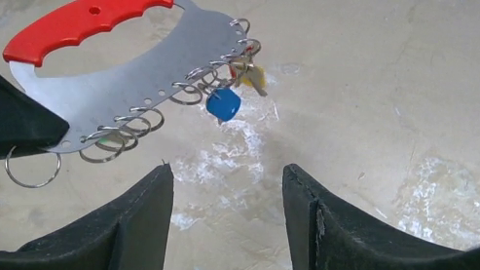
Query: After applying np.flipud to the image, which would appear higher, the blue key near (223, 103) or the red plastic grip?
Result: the blue key
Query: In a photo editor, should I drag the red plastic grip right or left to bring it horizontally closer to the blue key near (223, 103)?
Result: right
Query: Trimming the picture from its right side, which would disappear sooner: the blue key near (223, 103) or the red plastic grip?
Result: the blue key
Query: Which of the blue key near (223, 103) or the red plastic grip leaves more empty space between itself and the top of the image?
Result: the blue key
